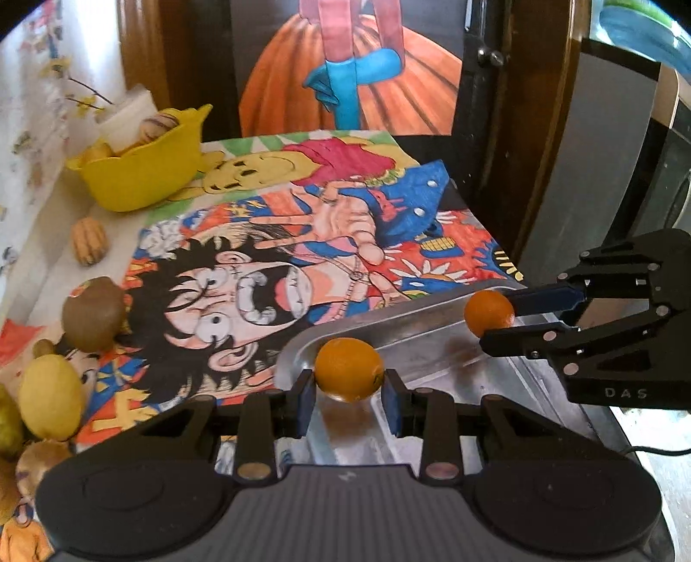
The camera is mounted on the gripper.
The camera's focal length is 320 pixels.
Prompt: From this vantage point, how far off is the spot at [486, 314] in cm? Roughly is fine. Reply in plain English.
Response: Looking through the camera, the spot at [486, 314] is about 18 centimetres away.

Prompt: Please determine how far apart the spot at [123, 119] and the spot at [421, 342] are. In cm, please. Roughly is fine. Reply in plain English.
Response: The segment joining the spot at [123, 119] and the spot at [421, 342] has a length of 40 centimetres.

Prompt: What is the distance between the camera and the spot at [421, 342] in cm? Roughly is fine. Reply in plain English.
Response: The spot at [421, 342] sits 21 centimetres from the camera.

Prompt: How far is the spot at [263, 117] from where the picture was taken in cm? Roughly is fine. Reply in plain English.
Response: Measured from the camera, the spot at [263, 117] is 66 centimetres away.

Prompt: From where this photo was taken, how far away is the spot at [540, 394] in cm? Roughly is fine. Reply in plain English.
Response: The distance between the lens and the spot at [540, 394] is 18 centimetres.

